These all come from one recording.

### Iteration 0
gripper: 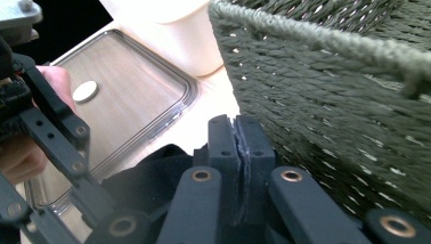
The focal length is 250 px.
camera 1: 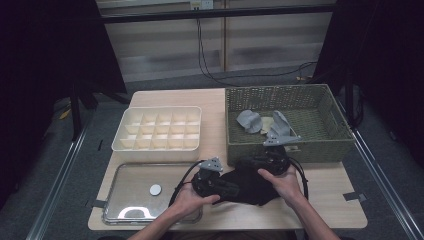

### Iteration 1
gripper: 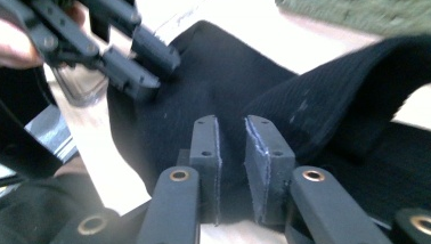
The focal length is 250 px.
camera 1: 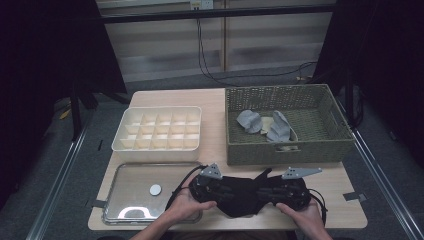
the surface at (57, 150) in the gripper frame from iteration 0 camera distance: 130 millimetres
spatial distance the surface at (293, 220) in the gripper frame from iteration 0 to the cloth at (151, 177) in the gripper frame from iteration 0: 155 millimetres
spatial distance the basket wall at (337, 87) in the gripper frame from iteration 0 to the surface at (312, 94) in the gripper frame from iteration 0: 15 millimetres
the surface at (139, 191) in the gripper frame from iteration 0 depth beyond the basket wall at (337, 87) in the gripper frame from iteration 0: 106 millimetres
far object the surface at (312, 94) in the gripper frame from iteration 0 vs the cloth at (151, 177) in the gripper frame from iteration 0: The cloth at (151, 177) in the gripper frame from iteration 0
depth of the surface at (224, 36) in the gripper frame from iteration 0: 120 millimetres
